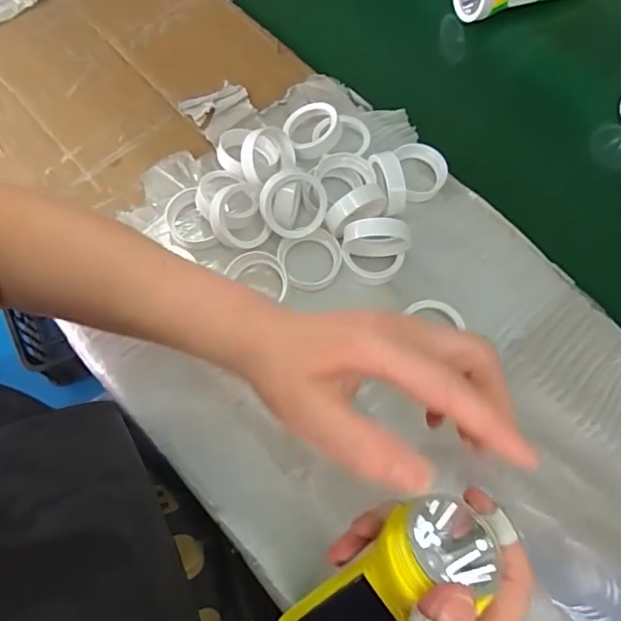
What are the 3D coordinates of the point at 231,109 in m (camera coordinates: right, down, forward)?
(-0.076, -0.195, 0.487)

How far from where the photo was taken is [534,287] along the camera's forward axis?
428 millimetres

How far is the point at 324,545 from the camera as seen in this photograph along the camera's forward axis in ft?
1.15

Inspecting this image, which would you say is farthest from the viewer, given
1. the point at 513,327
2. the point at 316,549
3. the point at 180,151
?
the point at 180,151

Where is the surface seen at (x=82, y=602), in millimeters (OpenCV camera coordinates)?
(-86, 110, 188)

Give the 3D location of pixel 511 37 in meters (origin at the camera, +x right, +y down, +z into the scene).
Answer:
(0.235, -0.320, 0.592)

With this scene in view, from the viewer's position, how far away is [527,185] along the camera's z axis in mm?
657

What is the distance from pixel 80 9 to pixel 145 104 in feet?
0.47

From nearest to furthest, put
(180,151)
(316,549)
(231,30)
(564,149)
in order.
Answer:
(316,549) → (180,151) → (231,30) → (564,149)

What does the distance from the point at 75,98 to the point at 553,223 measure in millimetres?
562

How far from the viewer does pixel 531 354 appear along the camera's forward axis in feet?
1.32

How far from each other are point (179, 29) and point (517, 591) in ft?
1.85

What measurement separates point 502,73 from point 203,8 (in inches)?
14.05

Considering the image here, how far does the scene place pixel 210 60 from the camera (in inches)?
19.93

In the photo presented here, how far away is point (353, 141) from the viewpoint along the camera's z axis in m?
0.48

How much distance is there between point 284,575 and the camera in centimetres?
34.3

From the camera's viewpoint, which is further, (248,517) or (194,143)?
(194,143)

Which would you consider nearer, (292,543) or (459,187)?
(292,543)

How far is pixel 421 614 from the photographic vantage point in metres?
0.20

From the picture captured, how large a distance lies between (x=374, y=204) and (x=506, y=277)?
5.23 inches

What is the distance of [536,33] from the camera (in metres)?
0.59

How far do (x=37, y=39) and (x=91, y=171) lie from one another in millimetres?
176

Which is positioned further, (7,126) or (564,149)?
(564,149)
